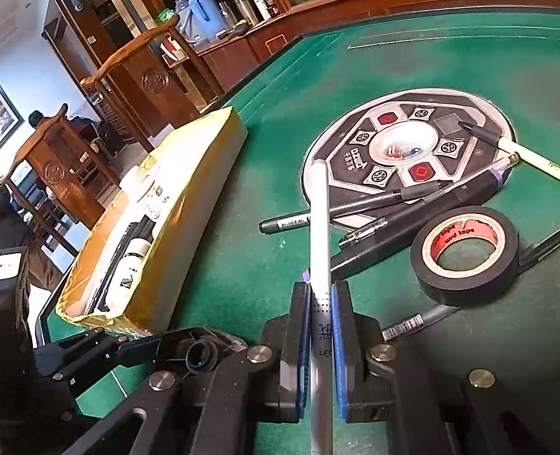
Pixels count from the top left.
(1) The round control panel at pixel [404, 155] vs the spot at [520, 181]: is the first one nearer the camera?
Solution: nope
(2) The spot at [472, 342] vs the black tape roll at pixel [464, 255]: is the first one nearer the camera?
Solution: yep
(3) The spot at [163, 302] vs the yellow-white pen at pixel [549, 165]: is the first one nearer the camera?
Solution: nope
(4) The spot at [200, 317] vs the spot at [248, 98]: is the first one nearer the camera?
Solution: yep
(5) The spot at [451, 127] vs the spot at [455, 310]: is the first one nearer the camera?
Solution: nope
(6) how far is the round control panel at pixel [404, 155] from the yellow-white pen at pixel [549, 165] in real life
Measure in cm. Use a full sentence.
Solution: The distance from the yellow-white pen at pixel [549, 165] to the round control panel at pixel [404, 155] is 12.1 centimetres.
